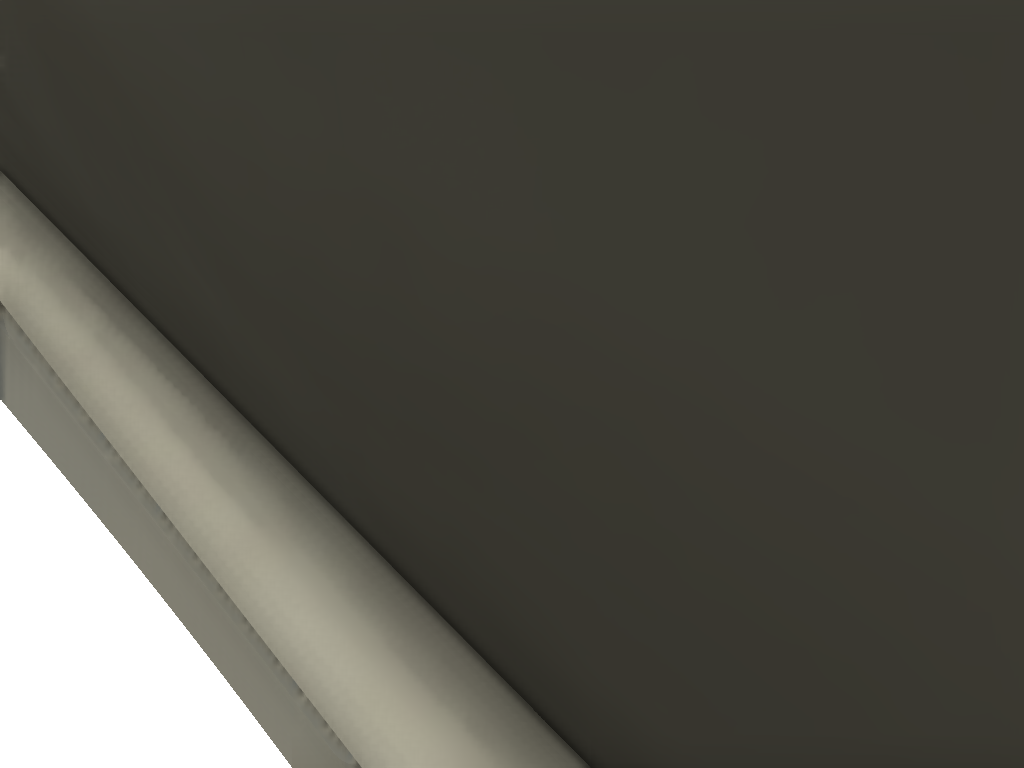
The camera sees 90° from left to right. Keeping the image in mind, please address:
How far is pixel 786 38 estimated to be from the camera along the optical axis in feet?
0.26

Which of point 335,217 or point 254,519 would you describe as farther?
point 254,519

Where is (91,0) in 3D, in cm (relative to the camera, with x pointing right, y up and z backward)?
(-19.7, 18.0, -24.0)

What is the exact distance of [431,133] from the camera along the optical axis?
0.14 metres

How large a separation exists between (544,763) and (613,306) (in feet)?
1.14

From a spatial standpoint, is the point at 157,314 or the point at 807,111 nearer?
the point at 807,111

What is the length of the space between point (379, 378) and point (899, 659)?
8.28 inches

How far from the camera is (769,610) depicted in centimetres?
14.7

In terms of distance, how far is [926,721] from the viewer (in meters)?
0.13

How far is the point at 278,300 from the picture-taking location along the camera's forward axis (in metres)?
0.28

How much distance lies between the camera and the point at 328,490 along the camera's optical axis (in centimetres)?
43.3

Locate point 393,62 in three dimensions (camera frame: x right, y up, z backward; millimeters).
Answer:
(-31, 84, -134)

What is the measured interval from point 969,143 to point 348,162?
6.29 inches

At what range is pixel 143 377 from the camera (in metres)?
0.53

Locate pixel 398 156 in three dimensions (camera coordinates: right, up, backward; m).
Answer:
(-0.034, 0.068, -0.152)

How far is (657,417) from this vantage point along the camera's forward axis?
13.7cm

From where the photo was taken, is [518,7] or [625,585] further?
[625,585]

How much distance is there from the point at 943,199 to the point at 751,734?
0.19 metres

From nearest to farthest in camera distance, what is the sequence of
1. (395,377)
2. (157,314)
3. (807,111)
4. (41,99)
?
(807,111) < (395,377) < (41,99) < (157,314)

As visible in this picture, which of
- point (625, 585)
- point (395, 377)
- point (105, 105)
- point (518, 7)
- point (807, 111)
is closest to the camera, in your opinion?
point (807, 111)

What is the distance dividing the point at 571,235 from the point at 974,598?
0.12 metres

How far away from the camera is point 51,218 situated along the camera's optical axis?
0.68 meters

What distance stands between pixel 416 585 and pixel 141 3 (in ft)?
1.23
